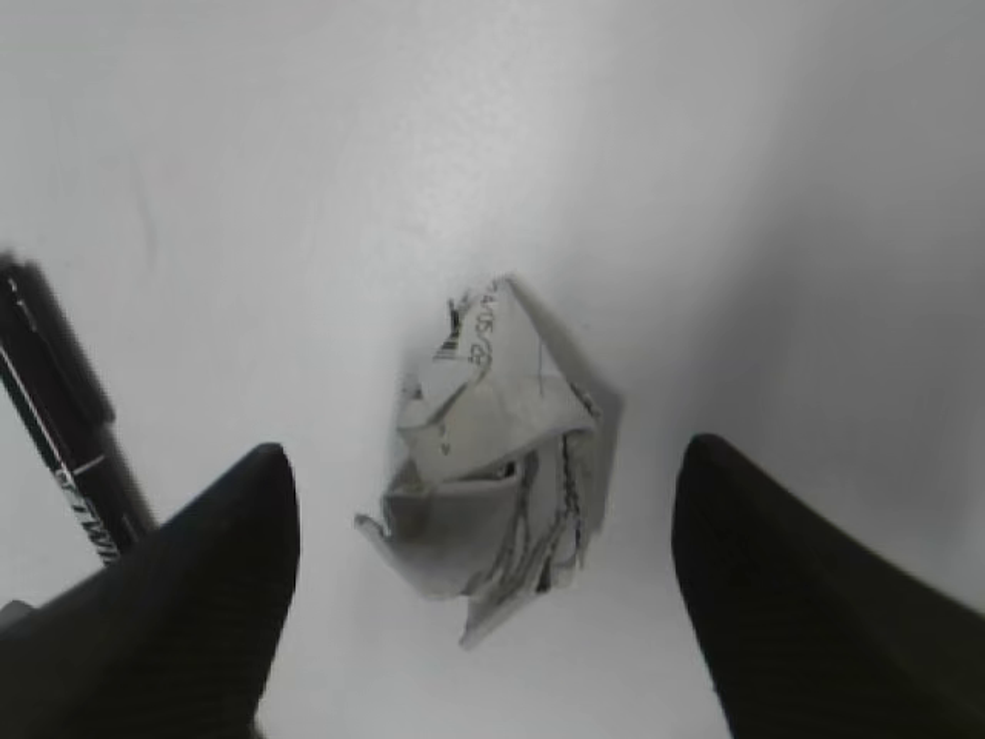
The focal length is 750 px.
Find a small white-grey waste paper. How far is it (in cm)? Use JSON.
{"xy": [484, 504], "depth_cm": 12.8}
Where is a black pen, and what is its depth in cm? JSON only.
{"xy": [66, 414], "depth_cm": 16.0}
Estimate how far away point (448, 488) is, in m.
0.128
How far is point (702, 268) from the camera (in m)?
0.137
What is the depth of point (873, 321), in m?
0.134
